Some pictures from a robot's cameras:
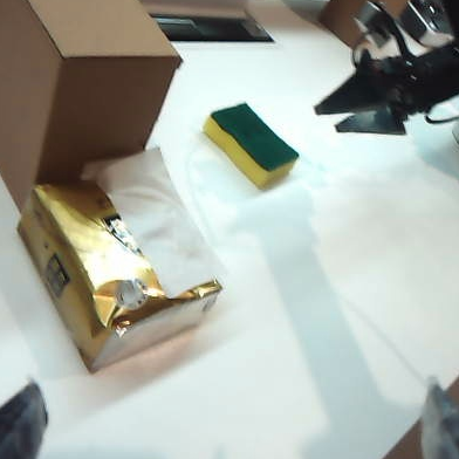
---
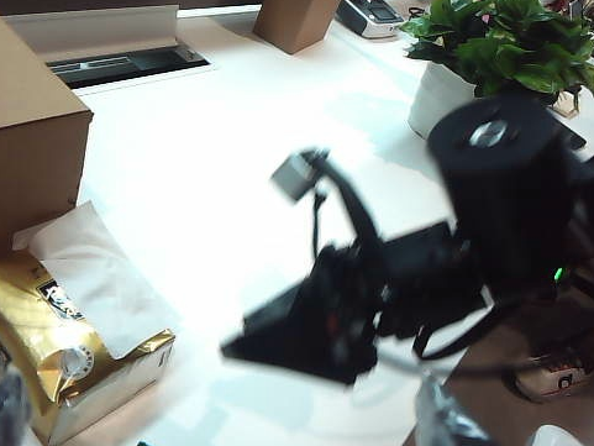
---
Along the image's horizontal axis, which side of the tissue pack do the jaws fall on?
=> Right
